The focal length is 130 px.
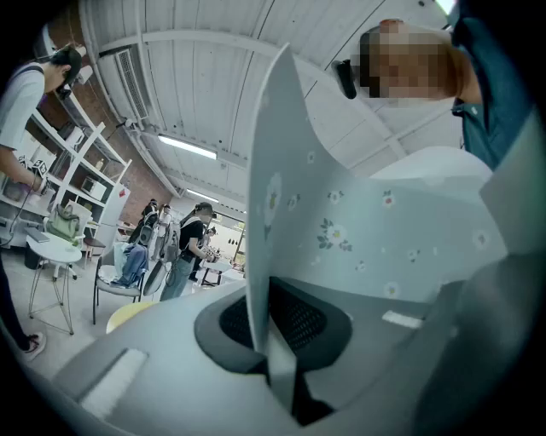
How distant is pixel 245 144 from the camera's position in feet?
6.939

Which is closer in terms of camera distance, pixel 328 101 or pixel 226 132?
pixel 328 101

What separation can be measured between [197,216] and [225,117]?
155.7cm

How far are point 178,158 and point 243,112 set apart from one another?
253.2 centimetres

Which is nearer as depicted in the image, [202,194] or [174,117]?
[174,117]

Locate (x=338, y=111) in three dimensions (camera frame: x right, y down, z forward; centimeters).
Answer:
(82.2, -127.6, 120.3)

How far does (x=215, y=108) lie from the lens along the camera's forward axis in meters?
1.489

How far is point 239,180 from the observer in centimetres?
337.7

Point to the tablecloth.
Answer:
[341,229]

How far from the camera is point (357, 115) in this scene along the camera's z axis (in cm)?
114.5

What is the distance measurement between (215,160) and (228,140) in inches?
32.47

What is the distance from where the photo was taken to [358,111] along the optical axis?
109.0 cm

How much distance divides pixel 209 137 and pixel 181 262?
2193mm

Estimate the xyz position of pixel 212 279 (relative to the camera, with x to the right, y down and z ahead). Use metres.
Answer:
(-1.689, 1.862, 3.369)

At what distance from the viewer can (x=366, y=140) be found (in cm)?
141.8

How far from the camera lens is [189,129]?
1.911 m

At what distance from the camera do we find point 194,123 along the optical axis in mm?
1793

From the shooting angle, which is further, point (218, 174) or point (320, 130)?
point (218, 174)
